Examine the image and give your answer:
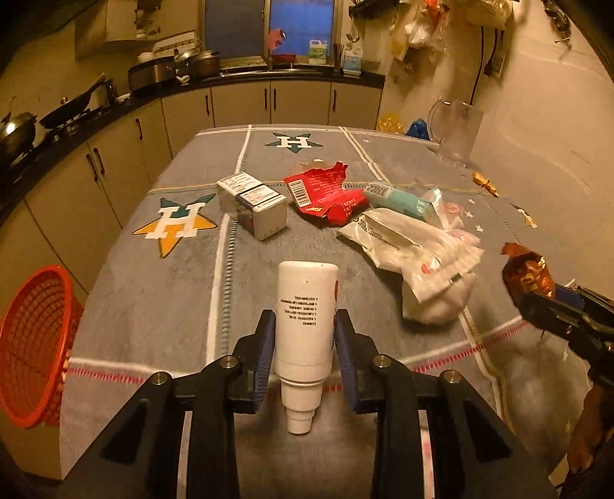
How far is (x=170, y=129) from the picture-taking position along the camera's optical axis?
4.001 feet

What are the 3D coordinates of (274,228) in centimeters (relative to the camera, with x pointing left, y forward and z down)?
(2.9, 22.3, -2.6)

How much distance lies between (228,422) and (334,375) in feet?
0.331

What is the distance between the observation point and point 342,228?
0.222 m

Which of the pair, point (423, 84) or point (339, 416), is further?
point (423, 84)

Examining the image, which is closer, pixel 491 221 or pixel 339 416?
pixel 339 416

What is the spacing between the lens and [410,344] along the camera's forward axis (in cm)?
15.6

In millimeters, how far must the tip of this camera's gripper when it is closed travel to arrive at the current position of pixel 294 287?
33

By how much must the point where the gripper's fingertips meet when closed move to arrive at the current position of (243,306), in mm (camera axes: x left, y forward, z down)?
(46, 40, 4)

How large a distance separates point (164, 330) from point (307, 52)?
6.883 feet

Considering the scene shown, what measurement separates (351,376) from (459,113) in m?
0.547

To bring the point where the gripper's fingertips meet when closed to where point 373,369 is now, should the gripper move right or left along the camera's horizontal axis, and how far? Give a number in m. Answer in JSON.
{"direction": "right", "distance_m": 0.025}

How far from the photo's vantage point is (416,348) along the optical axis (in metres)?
0.153

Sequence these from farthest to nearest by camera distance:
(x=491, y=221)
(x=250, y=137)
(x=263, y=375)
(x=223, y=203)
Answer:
1. (x=250, y=137)
2. (x=491, y=221)
3. (x=223, y=203)
4. (x=263, y=375)

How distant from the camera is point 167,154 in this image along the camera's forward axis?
1294 millimetres

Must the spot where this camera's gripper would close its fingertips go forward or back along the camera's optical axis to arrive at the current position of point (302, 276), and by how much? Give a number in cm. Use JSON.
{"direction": "back", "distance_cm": 2.6}

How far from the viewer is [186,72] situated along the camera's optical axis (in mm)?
1247

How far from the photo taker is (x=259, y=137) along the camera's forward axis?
1.370 feet

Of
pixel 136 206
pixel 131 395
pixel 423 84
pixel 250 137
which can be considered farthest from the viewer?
pixel 136 206

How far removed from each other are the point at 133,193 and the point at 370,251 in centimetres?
126.4

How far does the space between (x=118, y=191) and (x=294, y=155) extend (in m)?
0.998

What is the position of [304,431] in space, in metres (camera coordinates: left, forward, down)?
(0.000, 0.106, 0.100)

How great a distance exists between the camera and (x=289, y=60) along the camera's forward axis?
4.510 feet

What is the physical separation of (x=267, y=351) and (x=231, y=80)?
1527 mm

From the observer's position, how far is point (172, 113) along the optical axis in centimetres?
114.0

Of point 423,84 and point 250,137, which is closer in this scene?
point 250,137

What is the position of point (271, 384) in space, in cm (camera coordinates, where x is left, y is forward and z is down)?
(2.1, 13.2, 8.2)
